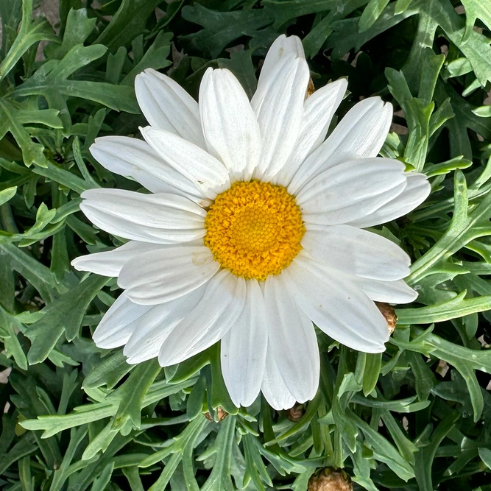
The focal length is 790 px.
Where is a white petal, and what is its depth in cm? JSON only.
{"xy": [280, 111], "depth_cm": 12.1}
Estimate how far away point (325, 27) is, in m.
0.148
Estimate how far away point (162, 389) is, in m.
0.150
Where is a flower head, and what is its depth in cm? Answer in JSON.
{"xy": [252, 227], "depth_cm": 13.0}
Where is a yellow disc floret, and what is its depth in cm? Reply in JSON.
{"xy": [254, 229], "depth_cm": 13.0}
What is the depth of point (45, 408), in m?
0.170
